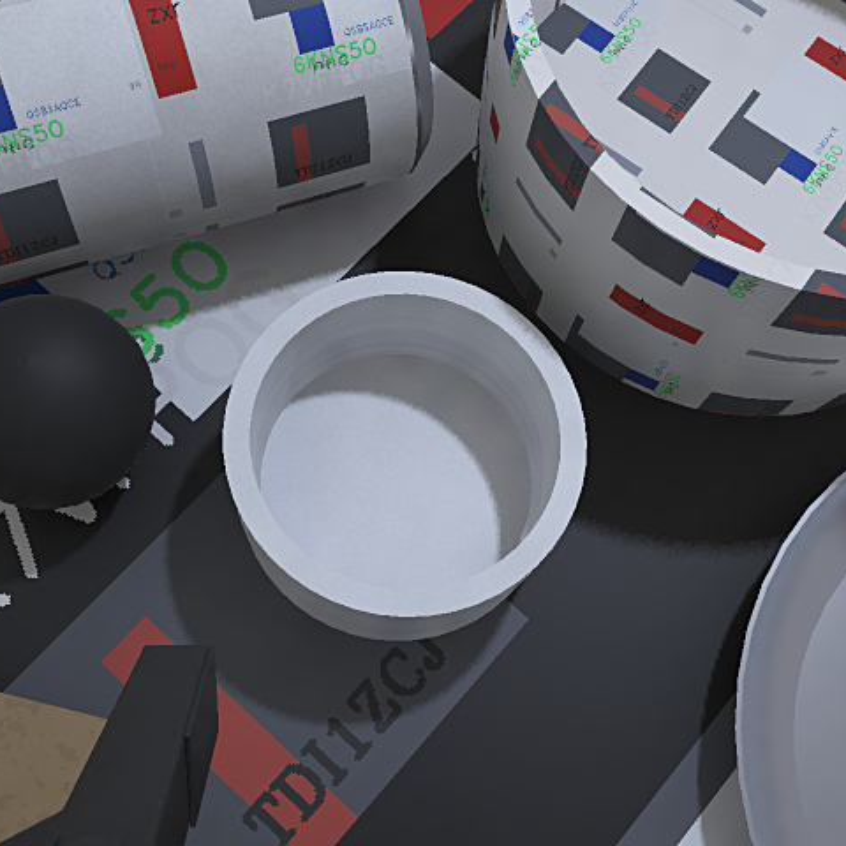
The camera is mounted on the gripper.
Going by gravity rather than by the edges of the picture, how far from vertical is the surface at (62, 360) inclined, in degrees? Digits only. 68
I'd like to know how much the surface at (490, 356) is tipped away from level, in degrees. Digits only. 88
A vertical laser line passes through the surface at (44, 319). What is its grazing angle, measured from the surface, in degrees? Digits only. 62
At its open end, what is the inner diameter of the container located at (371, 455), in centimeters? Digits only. 5.9
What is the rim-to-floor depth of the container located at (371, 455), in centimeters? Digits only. 2.9
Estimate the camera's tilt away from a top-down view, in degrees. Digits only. 20
